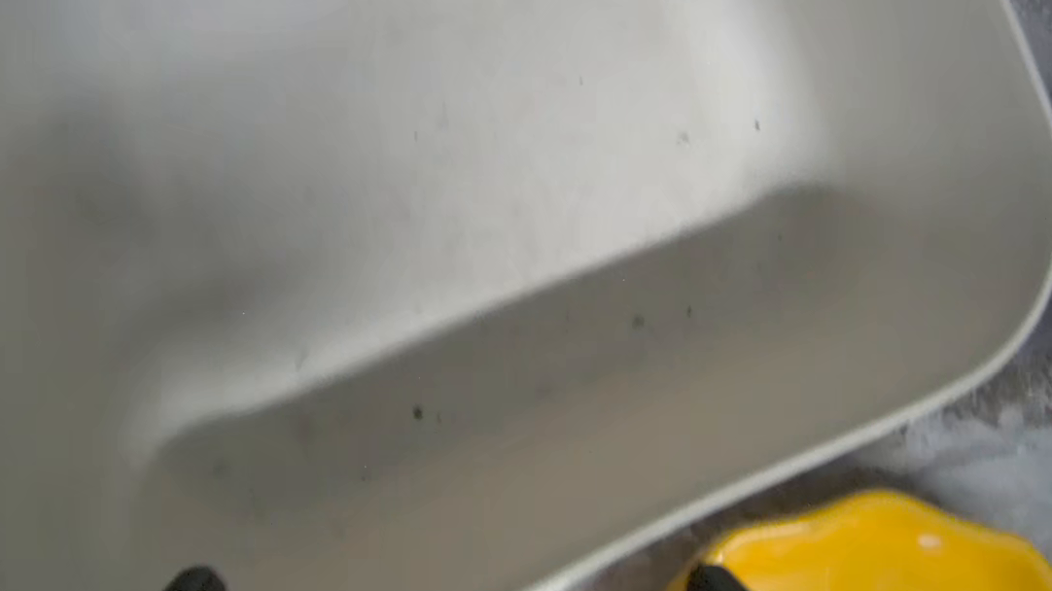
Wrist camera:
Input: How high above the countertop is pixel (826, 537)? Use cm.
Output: Its height is 1.9 cm.
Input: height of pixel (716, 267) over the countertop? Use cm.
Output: It's 0.0 cm up.
